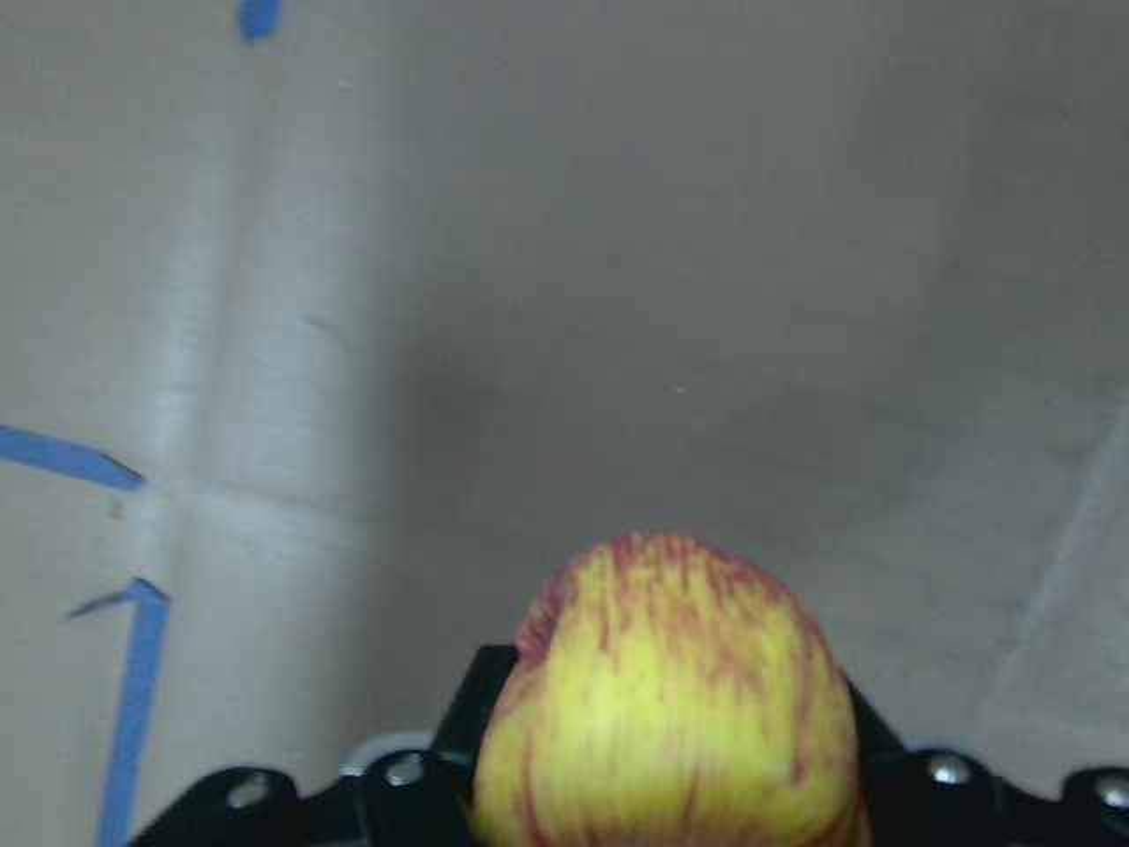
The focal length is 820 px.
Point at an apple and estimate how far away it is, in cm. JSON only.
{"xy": [672, 713], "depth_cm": 9.7}
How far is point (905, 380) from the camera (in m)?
0.211
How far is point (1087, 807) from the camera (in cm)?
10.1
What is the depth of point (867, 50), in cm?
19.5
